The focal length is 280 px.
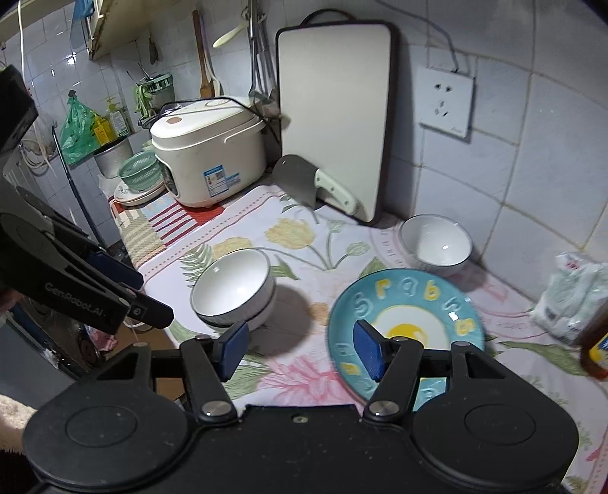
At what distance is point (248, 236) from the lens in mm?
538

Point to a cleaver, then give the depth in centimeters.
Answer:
(300, 179), 57.1 centimeters

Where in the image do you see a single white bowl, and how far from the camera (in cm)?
(437, 243), 42.8 cm

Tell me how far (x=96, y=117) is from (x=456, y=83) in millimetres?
1832

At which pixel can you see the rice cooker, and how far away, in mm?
(209,152), 527 mm

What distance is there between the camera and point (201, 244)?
540 millimetres

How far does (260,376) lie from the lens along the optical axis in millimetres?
342

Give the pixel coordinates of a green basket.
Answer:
[141, 171]

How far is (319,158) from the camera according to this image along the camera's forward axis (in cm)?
52.6

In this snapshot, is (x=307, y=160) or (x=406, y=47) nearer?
(x=406, y=47)

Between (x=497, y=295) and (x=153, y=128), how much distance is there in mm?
761

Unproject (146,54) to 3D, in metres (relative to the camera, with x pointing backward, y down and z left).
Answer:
(-0.993, -1.072, 0.787)

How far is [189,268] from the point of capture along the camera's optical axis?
1.629 ft

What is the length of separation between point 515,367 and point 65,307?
18.34 inches

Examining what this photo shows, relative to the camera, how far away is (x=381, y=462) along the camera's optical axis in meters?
0.041

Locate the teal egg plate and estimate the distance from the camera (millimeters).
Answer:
[407, 304], 364 millimeters

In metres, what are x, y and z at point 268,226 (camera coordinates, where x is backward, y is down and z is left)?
(-0.549, -0.072, 0.062)

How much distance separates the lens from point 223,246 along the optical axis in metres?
0.527

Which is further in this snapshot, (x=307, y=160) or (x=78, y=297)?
(x=307, y=160)

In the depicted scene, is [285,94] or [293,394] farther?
[285,94]

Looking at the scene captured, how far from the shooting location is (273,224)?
0.550m

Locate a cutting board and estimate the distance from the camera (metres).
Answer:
[334,114], 0.443 metres

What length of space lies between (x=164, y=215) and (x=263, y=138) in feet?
1.000
